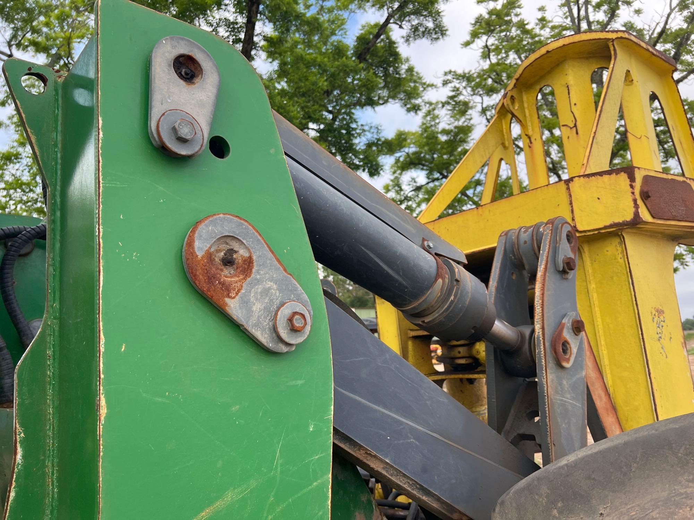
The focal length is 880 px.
i need the depth for the gray metal bracket at x=551, y=340
about 1.69m

